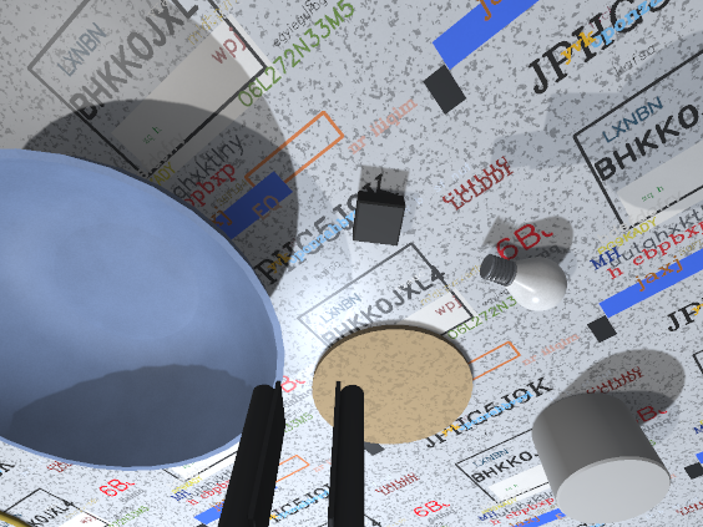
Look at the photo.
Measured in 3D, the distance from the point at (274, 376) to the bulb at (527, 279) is 0.116 m.
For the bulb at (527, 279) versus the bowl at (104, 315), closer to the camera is the bulb.
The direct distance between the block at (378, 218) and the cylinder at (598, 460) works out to 0.166 m.
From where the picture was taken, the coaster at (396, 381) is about 0.256 m away.
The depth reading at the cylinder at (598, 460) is 0.230 m.
